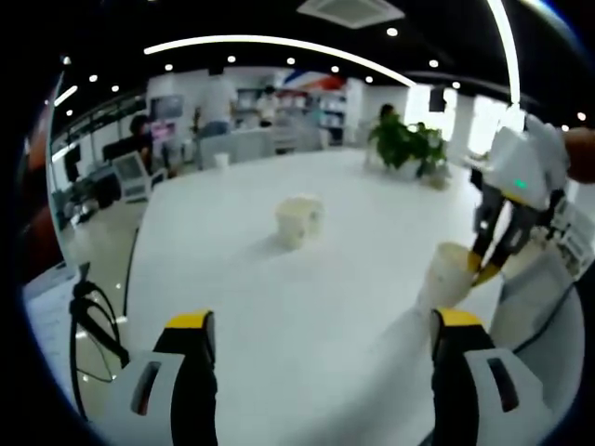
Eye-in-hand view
[request] Where along the depth axis is the potted plant located at (405, 139), counting from the camera?
A: 695 millimeters
B: 1215 millimeters
[reply] A
[request] Where along the depth axis is the small cup located at (222, 160), counting from the camera?
A: 435 millimeters
B: 805 millimeters
[reply] B
[request] Where along the depth axis is the point at (252, 134), counting from the camera?
A: 1001 millimeters
B: 479 millimeters
C: 110 millimeters
D: 229 millimeters
[reply] A
[request] Where along the depth axis is the point at (271, 386), counting from the camera?
A: 175 millimeters
B: 92 millimeters
[reply] A
[request] Where along the depth axis is the point at (370, 71), counting from the camera?
A: 4689 millimeters
B: 9140 millimeters
[reply] A
[request] Where along the depth axis is the point at (294, 168), counting from the camera?
A: 7085 millimeters
B: 3547 millimeters
C: 1776 millimeters
D: 889 millimeters
[reply] D
[request] Quick one: depth of the point at (467, 150)?
A: 3641 millimeters
B: 7931 millimeters
C: 17274 millimeters
[reply] A
[request] I want to know how far the point at (278, 341) is from the camera.
A: 1270 millimeters
B: 230 millimeters
C: 718 millimeters
D: 406 millimeters
[reply] B
